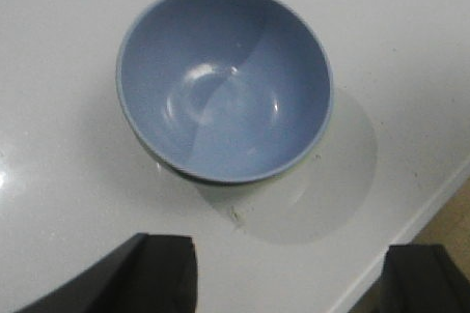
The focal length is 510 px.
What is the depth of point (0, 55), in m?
0.389
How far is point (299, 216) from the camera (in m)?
0.367
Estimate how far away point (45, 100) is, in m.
0.380
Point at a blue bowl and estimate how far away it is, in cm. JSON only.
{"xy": [224, 76], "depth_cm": 37.5}
